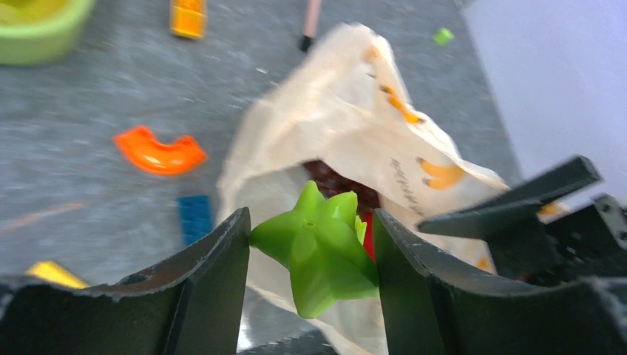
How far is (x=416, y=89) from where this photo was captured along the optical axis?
2.058 ft

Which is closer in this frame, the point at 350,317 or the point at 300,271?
the point at 300,271

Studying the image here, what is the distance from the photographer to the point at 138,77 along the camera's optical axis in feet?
1.21

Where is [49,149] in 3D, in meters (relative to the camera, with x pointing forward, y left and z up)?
(0.304, 0.258, 0.028)

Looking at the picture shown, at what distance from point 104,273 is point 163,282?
28.5 centimetres

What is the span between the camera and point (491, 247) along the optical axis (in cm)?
27.4

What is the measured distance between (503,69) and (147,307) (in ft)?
3.07

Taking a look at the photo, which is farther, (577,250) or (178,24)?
(178,24)

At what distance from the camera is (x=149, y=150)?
33.4cm

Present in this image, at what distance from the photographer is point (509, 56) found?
0.78 m

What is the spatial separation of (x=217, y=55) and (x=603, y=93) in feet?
2.40

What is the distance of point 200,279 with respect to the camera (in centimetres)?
7.6

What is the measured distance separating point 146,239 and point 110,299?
314 millimetres

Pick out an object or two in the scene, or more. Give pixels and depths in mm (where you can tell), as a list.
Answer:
- small blue block [194,217]: 340 mm
- dark reddish lumpy fruit [336,181]
- glossy lime-green ridged plastic fruit [325,259]: 128 mm

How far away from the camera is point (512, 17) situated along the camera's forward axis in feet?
2.54

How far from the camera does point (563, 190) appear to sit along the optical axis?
0.22 meters

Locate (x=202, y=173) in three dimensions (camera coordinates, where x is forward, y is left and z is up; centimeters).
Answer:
(36.9, 13.4, 0.6)

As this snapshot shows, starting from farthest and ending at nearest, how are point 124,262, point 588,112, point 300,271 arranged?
point 588,112
point 124,262
point 300,271
